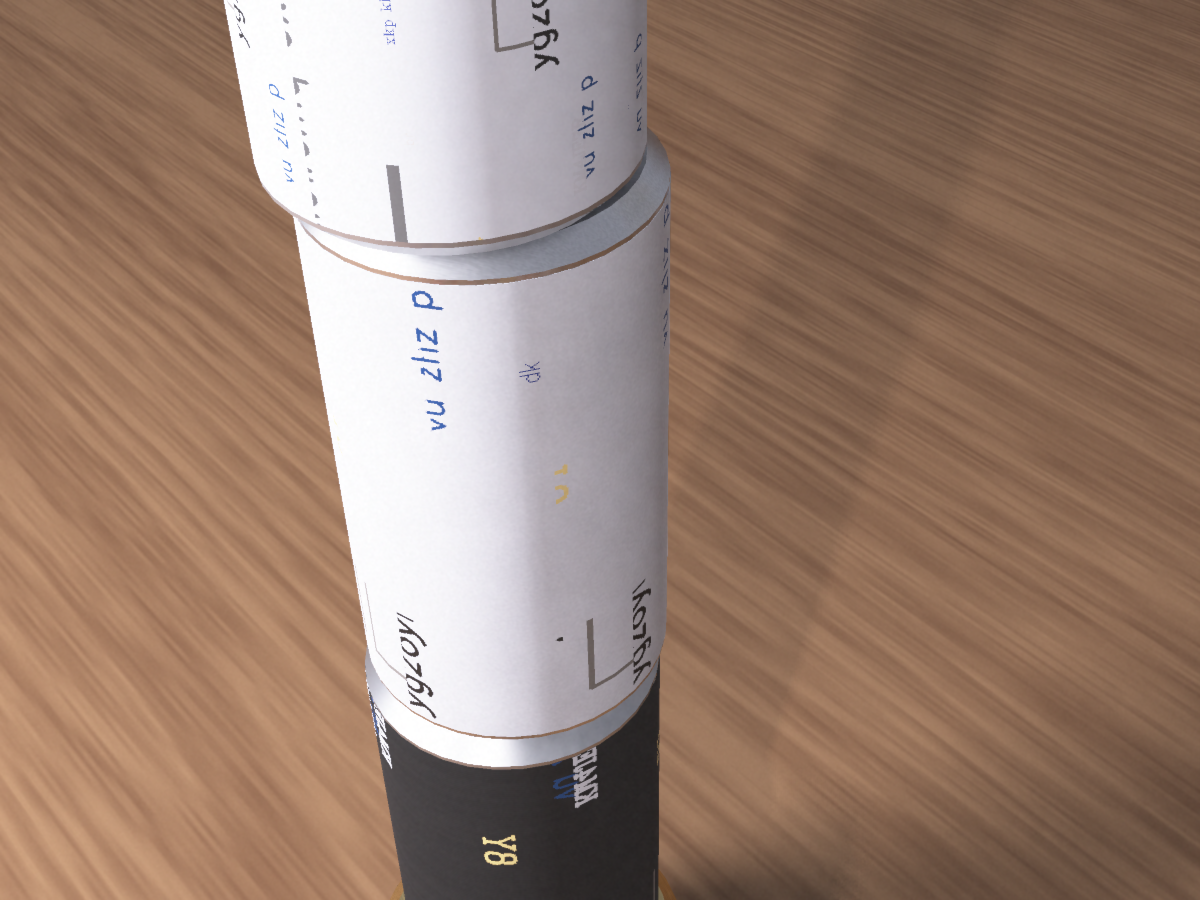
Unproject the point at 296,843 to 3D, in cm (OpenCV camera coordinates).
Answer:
(-10.4, 13.5, 54.0)

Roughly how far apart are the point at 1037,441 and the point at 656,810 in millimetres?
370

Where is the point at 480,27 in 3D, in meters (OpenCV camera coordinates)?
(-0.017, -0.059, 0.219)

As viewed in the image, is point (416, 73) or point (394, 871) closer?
point (416, 73)

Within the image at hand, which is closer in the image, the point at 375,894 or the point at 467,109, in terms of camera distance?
the point at 467,109

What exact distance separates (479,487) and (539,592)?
0.029 metres

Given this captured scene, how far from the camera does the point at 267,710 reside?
585 mm

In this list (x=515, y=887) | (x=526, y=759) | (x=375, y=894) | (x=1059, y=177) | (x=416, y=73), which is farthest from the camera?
(x=1059, y=177)

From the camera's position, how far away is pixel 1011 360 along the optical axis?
73.6 centimetres

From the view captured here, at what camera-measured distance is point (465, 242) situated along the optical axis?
242mm

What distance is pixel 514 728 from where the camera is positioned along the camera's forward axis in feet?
1.054

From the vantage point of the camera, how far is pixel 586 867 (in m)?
0.359

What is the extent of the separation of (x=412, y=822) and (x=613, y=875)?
49 mm

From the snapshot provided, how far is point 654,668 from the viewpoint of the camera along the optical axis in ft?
1.140

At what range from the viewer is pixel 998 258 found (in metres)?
0.800

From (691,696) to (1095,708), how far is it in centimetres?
14.8

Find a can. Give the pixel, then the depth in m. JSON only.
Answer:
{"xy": [506, 460], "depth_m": 0.274}

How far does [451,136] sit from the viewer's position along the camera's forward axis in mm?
229
